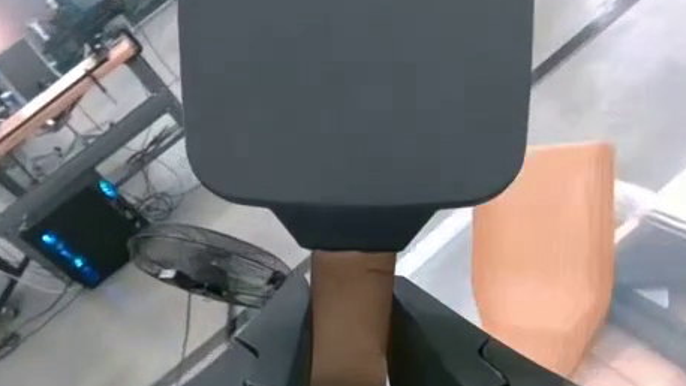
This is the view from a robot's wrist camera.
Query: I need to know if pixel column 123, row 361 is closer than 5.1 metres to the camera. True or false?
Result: True
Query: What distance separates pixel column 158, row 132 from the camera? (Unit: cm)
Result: 303.8 centimetres
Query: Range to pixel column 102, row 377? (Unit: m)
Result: 2.045 metres
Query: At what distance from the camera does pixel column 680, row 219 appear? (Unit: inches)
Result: 13.5 inches
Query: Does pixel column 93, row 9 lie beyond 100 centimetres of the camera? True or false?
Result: True
